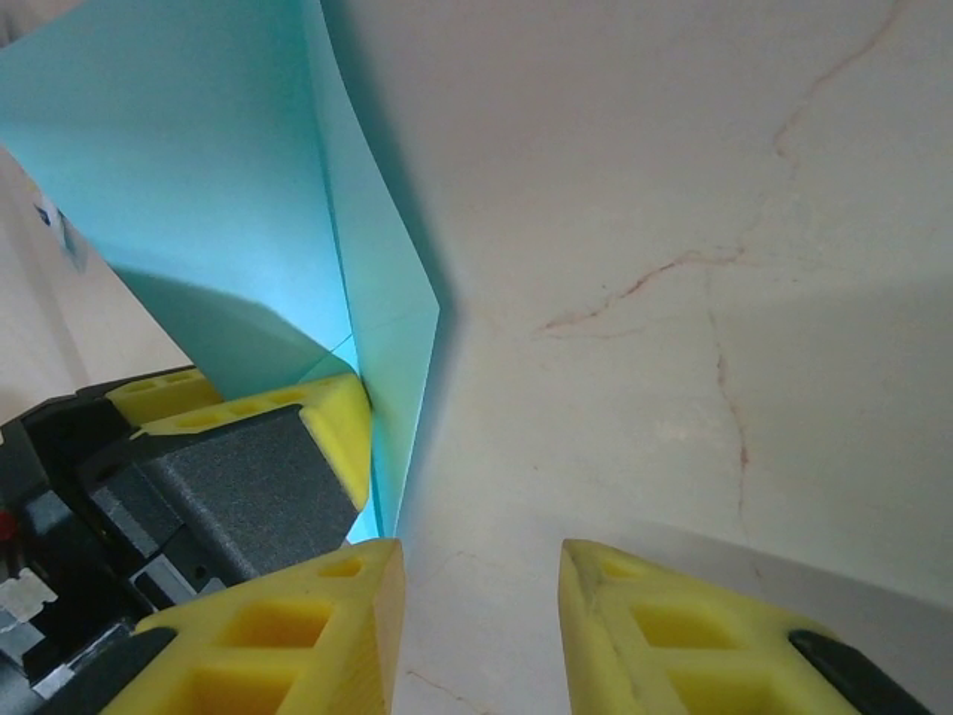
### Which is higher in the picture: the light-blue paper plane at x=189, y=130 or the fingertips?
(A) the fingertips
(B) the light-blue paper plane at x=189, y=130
(B) the light-blue paper plane at x=189, y=130

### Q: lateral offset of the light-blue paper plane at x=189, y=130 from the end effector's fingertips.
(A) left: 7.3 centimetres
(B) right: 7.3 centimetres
(A) left: 7.3 centimetres

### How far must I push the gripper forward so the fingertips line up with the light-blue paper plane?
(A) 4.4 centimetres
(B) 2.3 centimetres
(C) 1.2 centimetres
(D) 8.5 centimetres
(D) 8.5 centimetres

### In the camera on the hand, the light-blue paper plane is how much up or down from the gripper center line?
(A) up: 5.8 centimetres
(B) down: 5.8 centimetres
(A) up: 5.8 centimetres

